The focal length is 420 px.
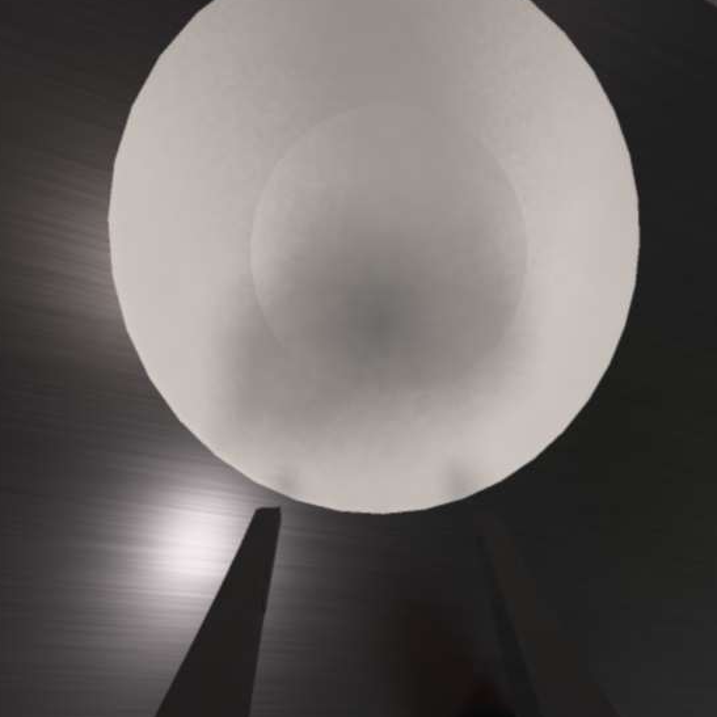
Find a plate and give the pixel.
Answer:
[374, 239]

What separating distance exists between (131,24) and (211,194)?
0.066 meters

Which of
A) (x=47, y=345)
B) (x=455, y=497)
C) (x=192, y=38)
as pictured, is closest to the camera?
(x=192, y=38)

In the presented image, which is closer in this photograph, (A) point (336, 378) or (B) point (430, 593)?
(A) point (336, 378)

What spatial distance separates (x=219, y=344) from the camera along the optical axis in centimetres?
16.3

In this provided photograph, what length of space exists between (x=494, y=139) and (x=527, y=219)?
3.7 cm

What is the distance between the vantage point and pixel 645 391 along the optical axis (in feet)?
0.736

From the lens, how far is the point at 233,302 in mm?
165

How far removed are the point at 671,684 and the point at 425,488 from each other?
233mm

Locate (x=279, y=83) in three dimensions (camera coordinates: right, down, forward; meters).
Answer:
(-0.029, -0.102, 0.155)

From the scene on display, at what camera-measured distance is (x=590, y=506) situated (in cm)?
22.7

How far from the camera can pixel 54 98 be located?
0.149 meters

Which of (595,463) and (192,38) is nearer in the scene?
(192,38)

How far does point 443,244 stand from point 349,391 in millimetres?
77

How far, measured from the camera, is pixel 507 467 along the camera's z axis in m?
0.191

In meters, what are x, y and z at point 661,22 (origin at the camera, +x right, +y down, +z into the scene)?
(0.141, -0.157, 0.196)

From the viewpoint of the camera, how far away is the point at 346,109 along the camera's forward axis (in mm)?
167

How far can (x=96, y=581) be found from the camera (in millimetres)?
177
